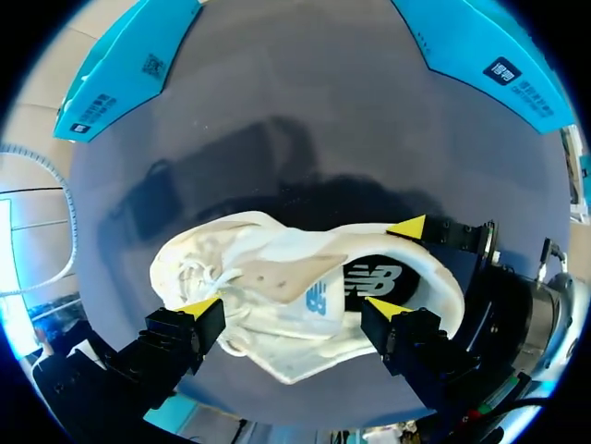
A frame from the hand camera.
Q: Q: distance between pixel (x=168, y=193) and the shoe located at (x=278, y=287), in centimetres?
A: 21.5
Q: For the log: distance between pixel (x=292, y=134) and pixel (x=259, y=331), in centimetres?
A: 18.5
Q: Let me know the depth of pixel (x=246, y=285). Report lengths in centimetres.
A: 10.7
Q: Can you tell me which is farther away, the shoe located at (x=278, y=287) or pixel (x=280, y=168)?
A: pixel (x=280, y=168)
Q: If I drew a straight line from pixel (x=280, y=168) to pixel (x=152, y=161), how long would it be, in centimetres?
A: 20.0
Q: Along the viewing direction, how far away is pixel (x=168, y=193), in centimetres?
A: 22.1
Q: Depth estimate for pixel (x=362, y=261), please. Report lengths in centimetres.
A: 15.4
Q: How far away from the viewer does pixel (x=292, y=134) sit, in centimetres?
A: 19.0
